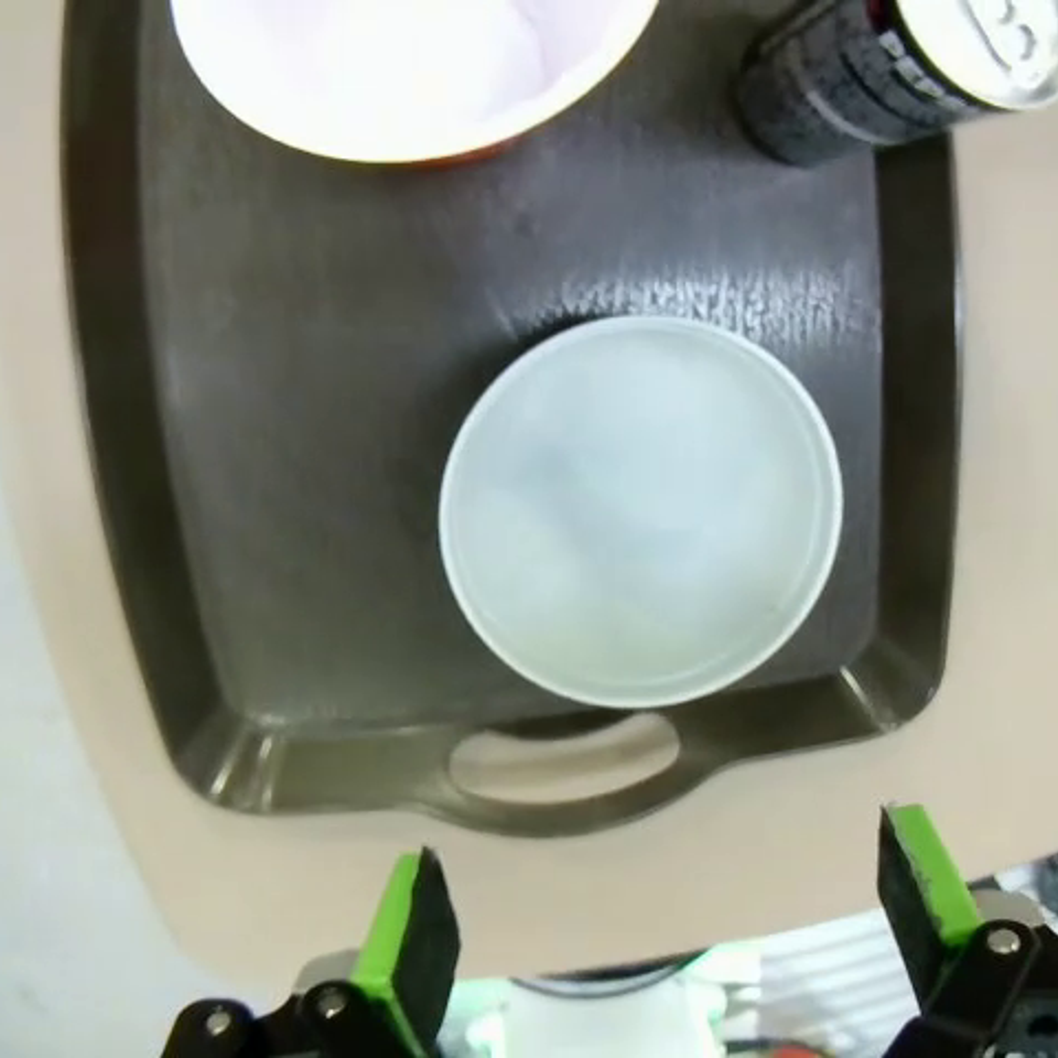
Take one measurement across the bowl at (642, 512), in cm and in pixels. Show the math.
Actual size ≈ 13.8 cm
Edges: (640, 316), (640, 708)
Apparent size = 708 - 316 = 392 px
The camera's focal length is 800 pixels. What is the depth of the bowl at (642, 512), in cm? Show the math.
Distance from the camera = focal length × actual size / apparent size = 800 × 13.8 / 392 = 28.2 cm
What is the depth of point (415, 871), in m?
0.11
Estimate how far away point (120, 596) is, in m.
0.24
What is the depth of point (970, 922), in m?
0.09
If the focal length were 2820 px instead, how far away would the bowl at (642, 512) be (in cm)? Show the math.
Distance from the camera = focal length × actual size / apparent size = 2820 × 13.8 / 392 = 99.3 cm
